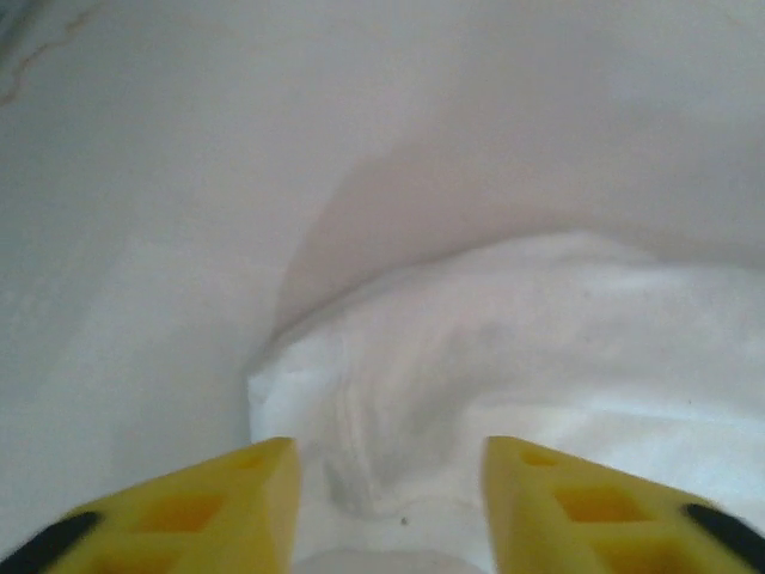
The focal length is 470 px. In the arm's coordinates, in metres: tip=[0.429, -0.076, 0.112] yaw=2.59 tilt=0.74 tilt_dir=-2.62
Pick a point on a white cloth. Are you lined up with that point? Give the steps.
White cloth: at (571, 343)
Spot straight below the gripper: (294, 422)
Offset right in the image ≈ 0.134 m
Offset up in the image ≈ 0.031 m
Image right, in the arm's axes = (cos(yaw), sin(yaw)) = (cos(2.59), sin(2.59)) = (-0.852, 0.524)
Image up, in the arm's axes = (-sin(yaw), cos(yaw)) = (-0.524, -0.852)
Move = offset right × image right + offset up × image up = 0.134 × (-0.852, 0.524) + 0.031 × (-0.524, -0.852) = (-0.130, 0.044) m
New position = tip + move = (0.429, -0.076) + (-0.130, 0.044) = (0.299, -0.032) m
Length of the move = √((-0.130)² + 0.044²) = 0.137 m
Lined up (within 0.02 m)? 0.137 ≥ 0.02, so no
